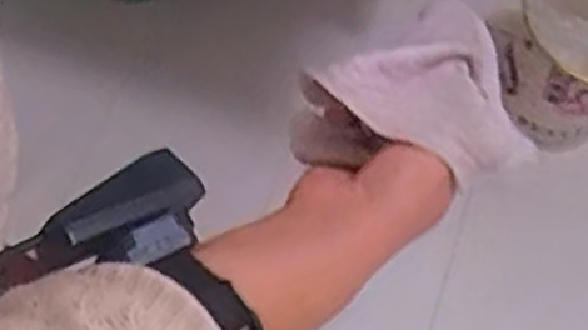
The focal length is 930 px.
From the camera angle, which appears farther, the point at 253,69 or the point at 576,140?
the point at 253,69

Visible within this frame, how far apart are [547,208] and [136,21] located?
31.57 inches

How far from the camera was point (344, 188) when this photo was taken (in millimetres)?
440

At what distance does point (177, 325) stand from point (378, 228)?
0.424 feet

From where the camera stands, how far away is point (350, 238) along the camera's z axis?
42.4 centimetres

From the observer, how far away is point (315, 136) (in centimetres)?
49.7

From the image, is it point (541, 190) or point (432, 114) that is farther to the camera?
point (541, 190)

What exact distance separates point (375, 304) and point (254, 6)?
0.65 meters

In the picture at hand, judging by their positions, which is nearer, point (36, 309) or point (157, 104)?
point (36, 309)

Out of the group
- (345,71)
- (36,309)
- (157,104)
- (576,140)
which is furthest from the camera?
(157,104)

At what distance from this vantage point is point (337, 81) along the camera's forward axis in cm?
44.0

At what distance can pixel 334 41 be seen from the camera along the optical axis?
1.76m

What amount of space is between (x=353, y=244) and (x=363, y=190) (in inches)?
1.17

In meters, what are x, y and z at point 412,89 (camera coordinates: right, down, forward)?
(0.057, -0.036, 0.452)

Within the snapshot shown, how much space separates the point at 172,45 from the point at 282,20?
0.21 metres

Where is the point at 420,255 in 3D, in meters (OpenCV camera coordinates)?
(0.190, 0.136, 1.403)

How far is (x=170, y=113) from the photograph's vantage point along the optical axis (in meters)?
1.68

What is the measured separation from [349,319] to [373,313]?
0.130ft

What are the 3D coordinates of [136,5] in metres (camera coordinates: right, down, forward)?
(-0.295, -0.300, 1.729)

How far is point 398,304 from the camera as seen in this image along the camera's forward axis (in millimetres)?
1384

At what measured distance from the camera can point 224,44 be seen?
1.71 metres

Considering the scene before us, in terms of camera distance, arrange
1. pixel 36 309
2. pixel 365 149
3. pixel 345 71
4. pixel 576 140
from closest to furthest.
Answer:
pixel 36 309
pixel 345 71
pixel 365 149
pixel 576 140

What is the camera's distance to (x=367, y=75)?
17.68 inches
